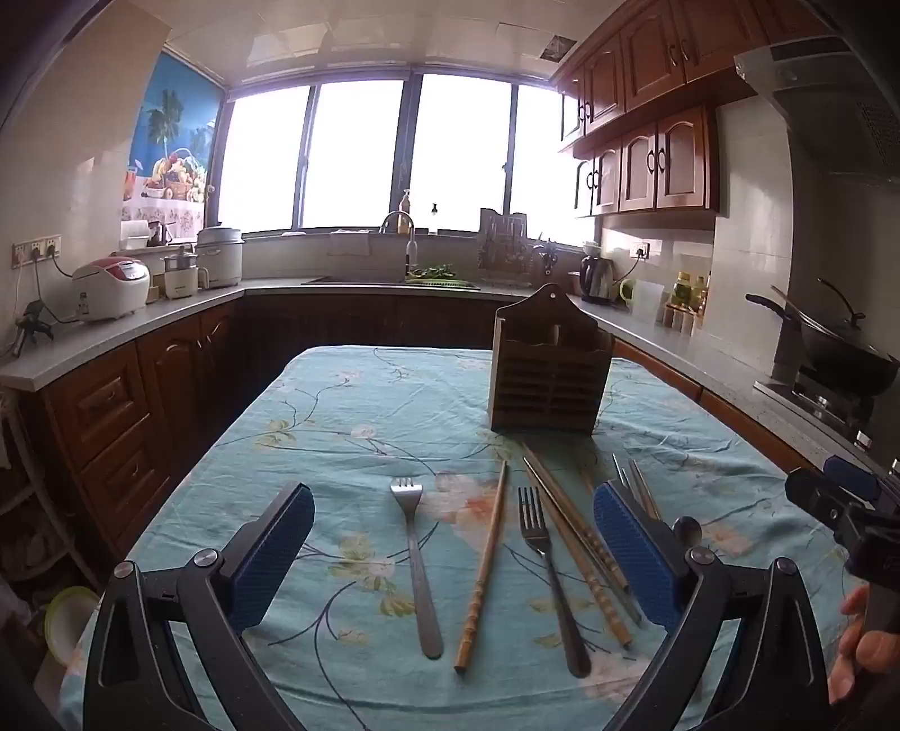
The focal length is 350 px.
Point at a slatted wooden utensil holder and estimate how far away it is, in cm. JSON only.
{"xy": [551, 351], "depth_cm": 43.2}
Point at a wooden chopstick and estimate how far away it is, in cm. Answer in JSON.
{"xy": [470, 630], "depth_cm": 19.2}
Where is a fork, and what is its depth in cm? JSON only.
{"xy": [532, 524], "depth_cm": 30.4}
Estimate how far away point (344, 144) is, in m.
1.762
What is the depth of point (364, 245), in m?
1.914
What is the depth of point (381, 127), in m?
1.735
